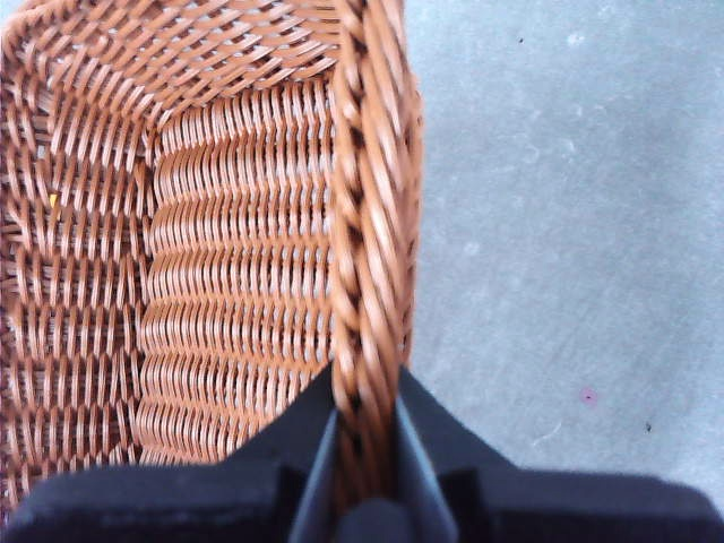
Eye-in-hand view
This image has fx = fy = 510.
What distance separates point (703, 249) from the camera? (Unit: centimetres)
Estimated at 33 centimetres.

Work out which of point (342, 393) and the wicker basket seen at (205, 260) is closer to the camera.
That's point (342, 393).

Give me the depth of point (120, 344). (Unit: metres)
Maybe 0.22 metres.

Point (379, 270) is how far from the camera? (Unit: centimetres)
Around 9 centimetres.

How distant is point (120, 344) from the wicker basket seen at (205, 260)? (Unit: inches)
That's roughly 2 inches.

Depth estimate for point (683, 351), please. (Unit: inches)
The camera is 13 inches from point (683, 351).

